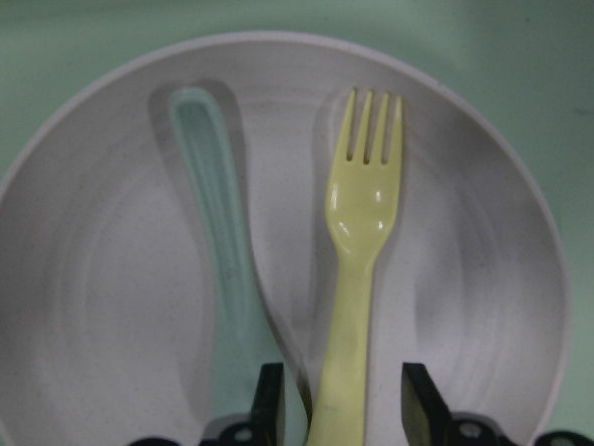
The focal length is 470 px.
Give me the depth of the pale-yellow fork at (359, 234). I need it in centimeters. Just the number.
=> 16.0
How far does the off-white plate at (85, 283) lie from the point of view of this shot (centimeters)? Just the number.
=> 16.8
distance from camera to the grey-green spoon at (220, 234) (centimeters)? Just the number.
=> 16.4
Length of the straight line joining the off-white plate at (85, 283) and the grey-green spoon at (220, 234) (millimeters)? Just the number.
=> 52
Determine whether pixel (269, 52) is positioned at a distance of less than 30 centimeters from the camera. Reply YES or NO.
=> YES
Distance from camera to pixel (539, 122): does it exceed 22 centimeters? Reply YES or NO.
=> NO
